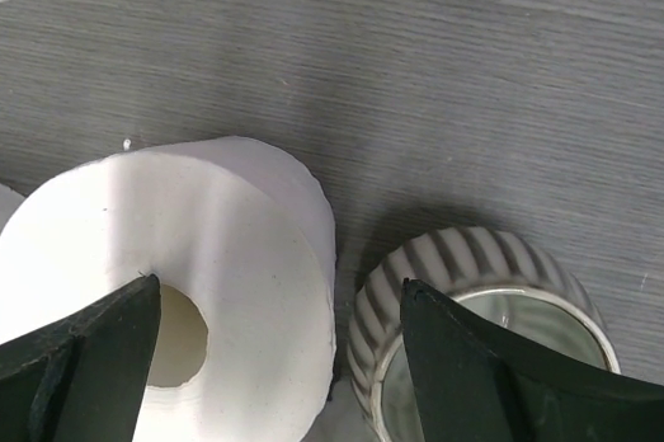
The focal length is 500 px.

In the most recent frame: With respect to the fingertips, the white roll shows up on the left side of the frame.
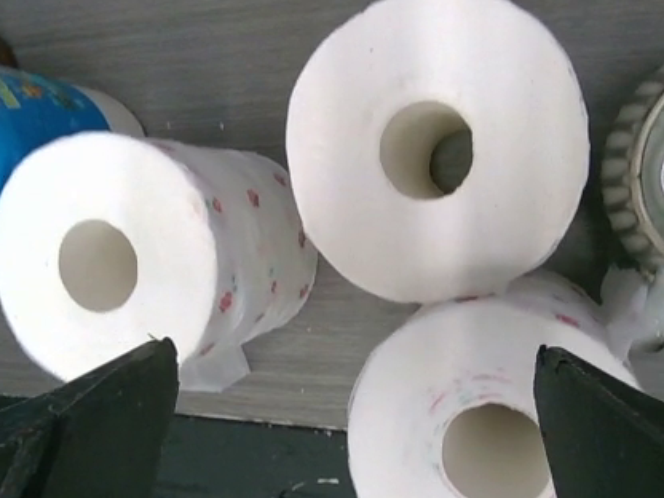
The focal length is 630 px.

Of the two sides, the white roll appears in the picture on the right.
